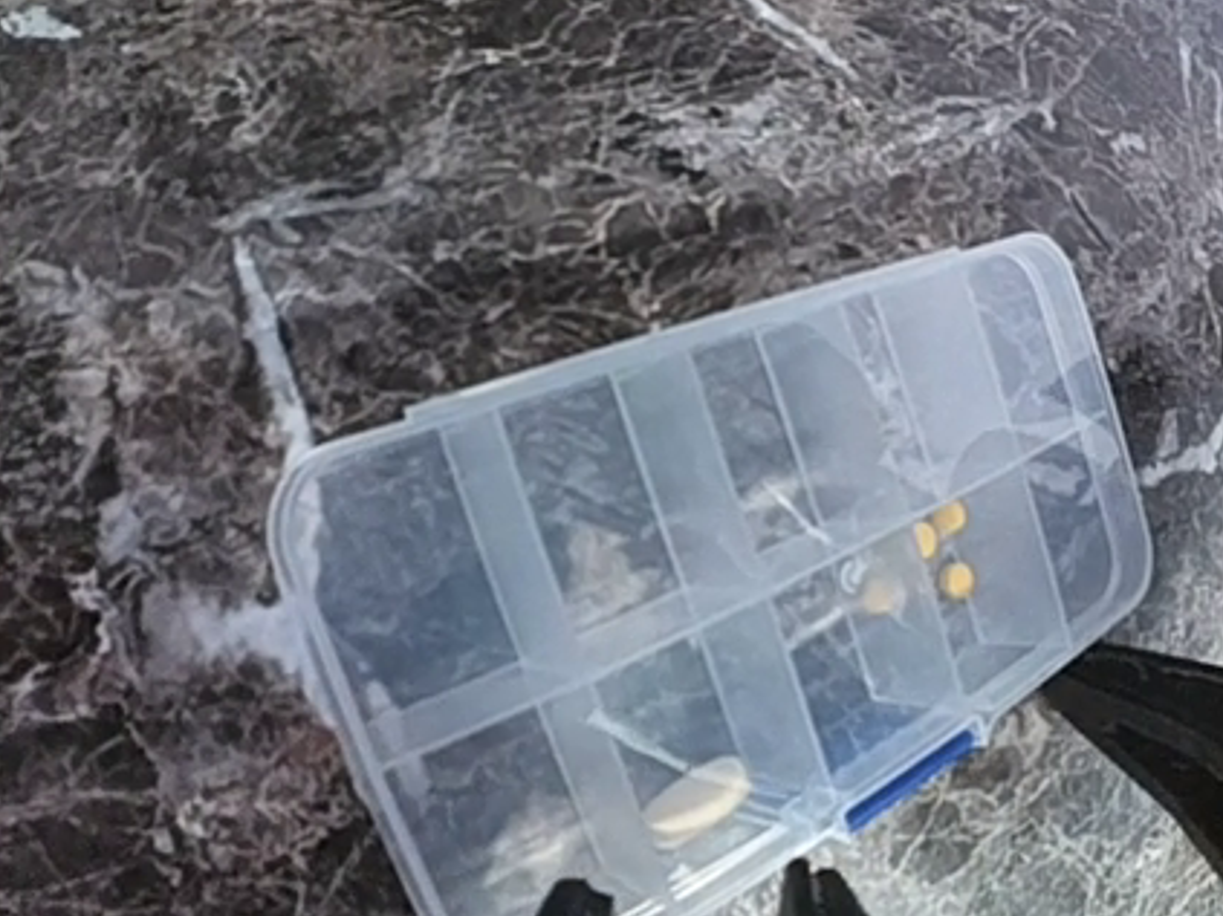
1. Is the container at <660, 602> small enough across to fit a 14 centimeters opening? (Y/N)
Y.
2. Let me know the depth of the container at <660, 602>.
130 millimeters.
